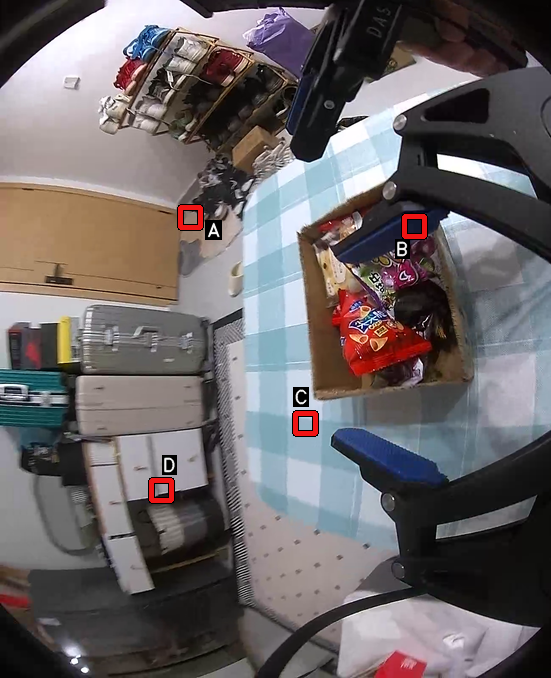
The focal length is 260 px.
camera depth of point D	135.5 centimetres
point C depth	45.3 centimetres
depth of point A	233.5 centimetres
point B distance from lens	7.5 centimetres
